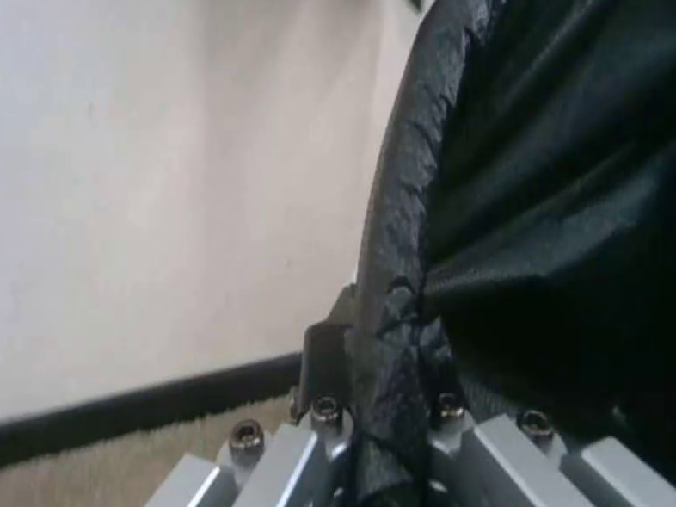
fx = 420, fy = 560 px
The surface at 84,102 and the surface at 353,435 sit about 16 in from each other.
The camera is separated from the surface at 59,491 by 19 in.
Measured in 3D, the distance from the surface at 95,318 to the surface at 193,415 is 6 in.
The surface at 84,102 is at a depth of 16 in.
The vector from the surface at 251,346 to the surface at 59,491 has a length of 10 in.
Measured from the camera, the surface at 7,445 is 19 in away.
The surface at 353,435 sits 4 in from the camera.
